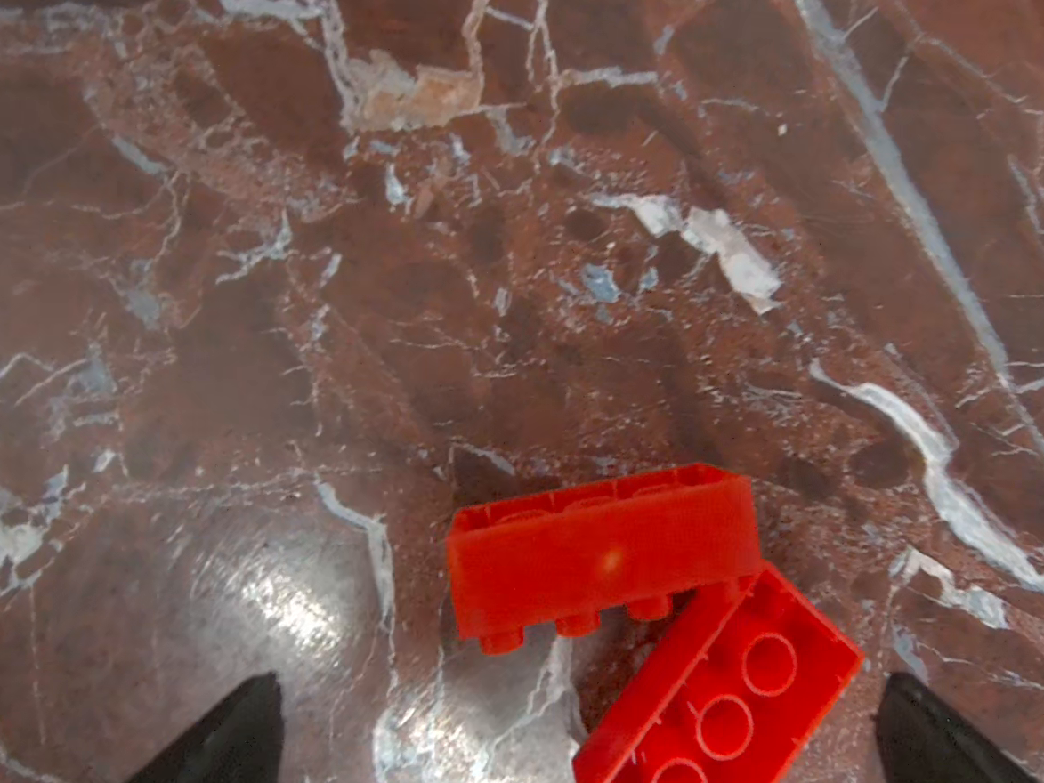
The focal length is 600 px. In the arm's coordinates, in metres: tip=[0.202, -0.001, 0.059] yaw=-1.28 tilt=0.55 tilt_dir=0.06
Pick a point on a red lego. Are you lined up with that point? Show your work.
Red lego: at (690, 749)
Where the gripper would land: (551, 647)
Gap right in the picture ≈ 0.032 m
Gap up in the picture ≈ -0.025 m
Picture right, in the arm's axes = (cos(yaw), sin(yaw)) = (cos(-1.28), sin(-1.28)) = (0.287, -0.958)
Picture up, in the arm's axes = (-sin(yaw), cos(yaw)) = (0.958, 0.287)
Move = gap right · picture right + gap up · picture up = 0.032 · (0.287, -0.958) + (-0.025) · (0.958, 0.287) = (-0.015, -0.038) m
Target = tip + move = (0.202, -0.001) + (-0.015, -0.038) = (0.187, -0.039) m
Length of the move = √((-0.015)² + (-0.038)²) = 0.041 m
Lined up (within 0.02 m)? 0.041 ≥ 0.02, so no
